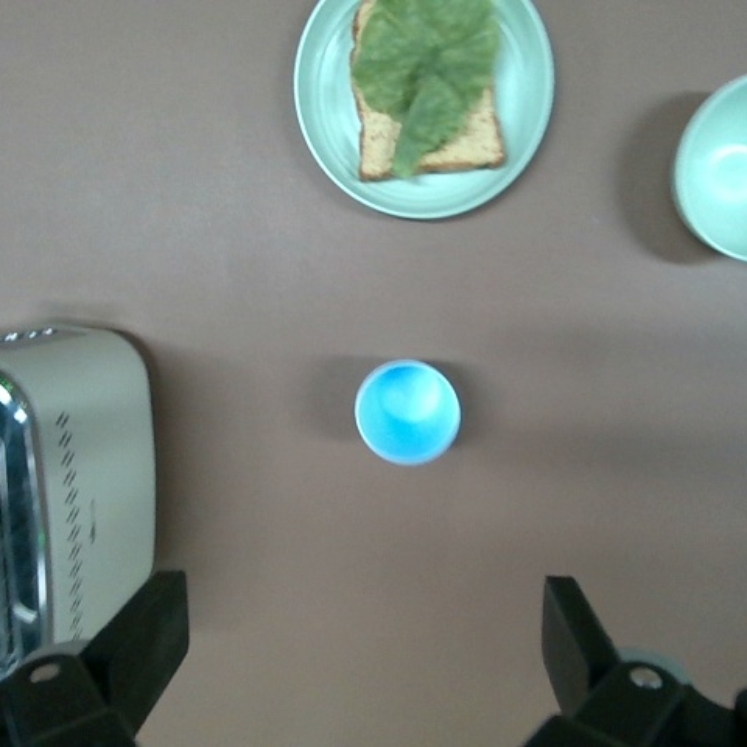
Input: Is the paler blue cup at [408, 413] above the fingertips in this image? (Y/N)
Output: Y.
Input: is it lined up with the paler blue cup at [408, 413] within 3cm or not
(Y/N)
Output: Y
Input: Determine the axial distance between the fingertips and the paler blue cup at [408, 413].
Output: 362mm forward.
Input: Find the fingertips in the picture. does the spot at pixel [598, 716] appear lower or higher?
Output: Lower.
